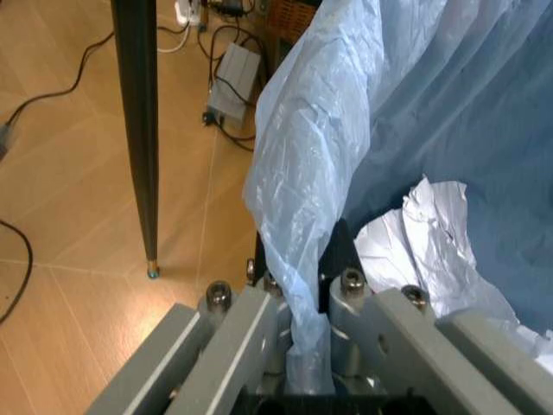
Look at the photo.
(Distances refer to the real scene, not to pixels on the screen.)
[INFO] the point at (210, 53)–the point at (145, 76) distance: 85cm
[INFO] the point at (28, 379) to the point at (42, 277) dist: 19cm
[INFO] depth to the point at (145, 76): 35cm
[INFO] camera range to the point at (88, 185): 86cm
